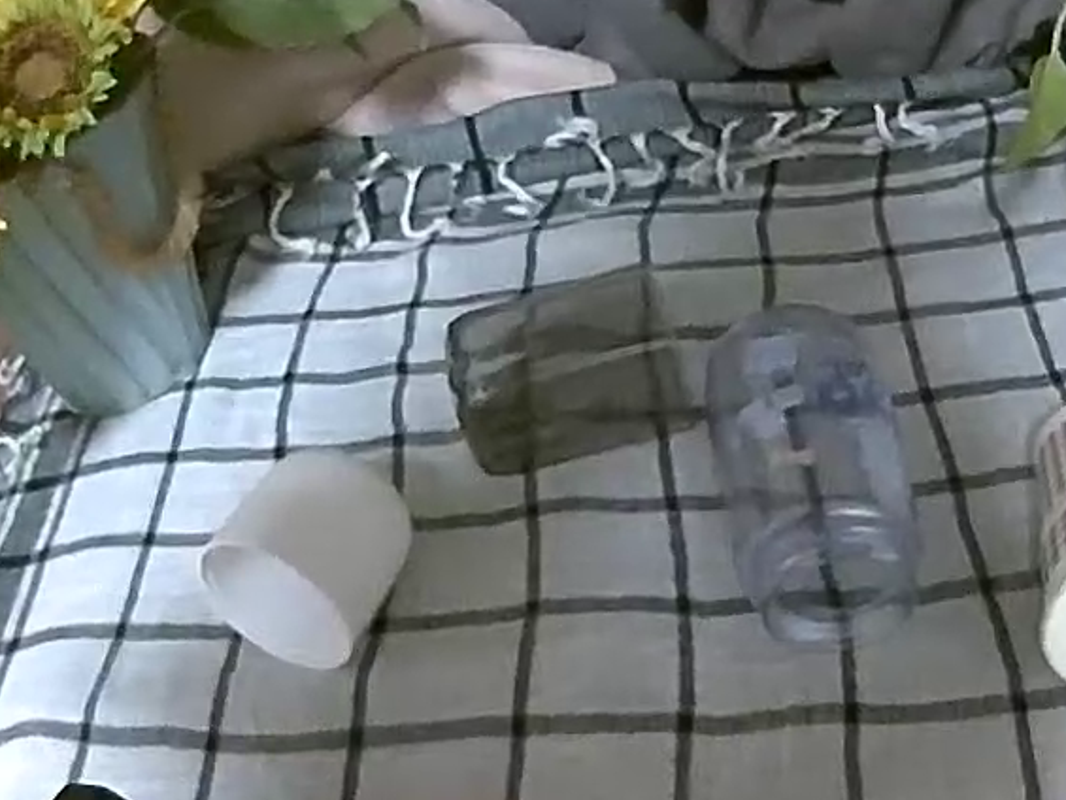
Exchanging the white cup with the sunflower vase, does the white cup travel toward the image's right or left side?
Left.

Turn the photo upside down with a half-turn. Is the sunflower vase then to the right or left of the white cup?
Right.

